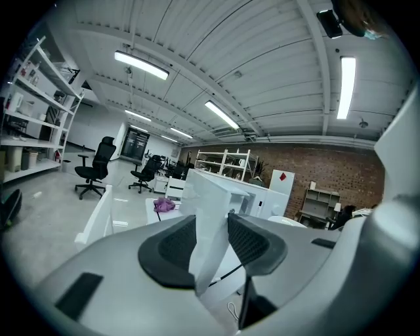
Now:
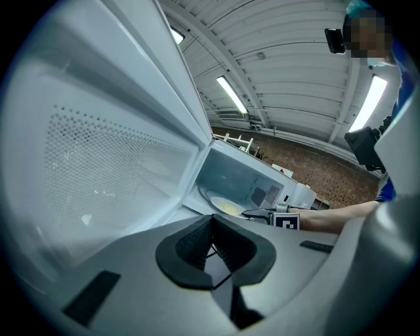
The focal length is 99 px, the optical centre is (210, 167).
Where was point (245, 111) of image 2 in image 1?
[236, 126]
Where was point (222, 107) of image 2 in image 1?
[216, 126]
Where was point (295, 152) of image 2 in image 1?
[293, 153]
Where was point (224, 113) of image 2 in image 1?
[219, 132]
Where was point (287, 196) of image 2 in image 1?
[261, 202]
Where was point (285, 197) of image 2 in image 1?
[259, 202]
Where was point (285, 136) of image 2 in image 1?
[280, 140]
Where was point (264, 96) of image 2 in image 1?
[251, 109]
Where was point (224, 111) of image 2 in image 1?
[219, 130]
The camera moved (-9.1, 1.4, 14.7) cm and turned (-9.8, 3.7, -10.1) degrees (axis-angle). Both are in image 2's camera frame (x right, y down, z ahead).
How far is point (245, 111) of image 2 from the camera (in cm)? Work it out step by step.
Same point in image 1: (236, 126)
Lens distortion: too large to triangulate
Depth by eye ≈ 238.7 cm
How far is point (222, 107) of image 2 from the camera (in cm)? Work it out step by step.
Same point in image 1: (216, 126)
Lens distortion: too large to triangulate
Depth by eye ≈ 344.2 cm
